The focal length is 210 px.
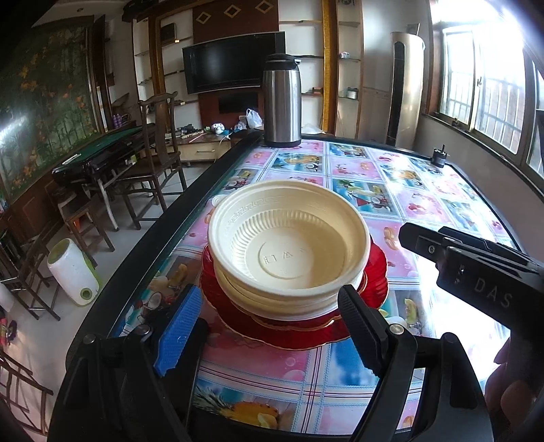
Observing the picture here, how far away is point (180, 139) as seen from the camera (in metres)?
2.284

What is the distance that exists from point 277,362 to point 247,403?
0.165 feet

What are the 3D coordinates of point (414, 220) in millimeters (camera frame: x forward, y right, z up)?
(325, 269, 18)

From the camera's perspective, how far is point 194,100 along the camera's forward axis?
2.202 m

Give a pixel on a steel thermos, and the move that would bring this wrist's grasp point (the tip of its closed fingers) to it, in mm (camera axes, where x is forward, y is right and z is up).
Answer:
[282, 102], offset (411, 37, 417)

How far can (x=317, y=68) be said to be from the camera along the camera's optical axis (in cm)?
176.2

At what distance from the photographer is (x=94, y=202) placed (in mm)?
1866

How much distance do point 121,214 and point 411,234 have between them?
2.190 meters

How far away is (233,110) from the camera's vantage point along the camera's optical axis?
88.09 inches

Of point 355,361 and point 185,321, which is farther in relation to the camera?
point 355,361

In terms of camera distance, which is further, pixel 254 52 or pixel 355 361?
pixel 254 52

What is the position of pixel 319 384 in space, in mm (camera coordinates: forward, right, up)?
(152, 45, -142)

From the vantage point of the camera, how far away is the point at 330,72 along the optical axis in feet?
5.595

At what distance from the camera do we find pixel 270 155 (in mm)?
567

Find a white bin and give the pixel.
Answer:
(73, 272)

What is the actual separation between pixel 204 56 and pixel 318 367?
2.760m

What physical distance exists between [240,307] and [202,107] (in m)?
2.787

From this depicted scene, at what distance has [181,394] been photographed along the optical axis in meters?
0.129

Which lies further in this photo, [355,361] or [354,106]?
[354,106]
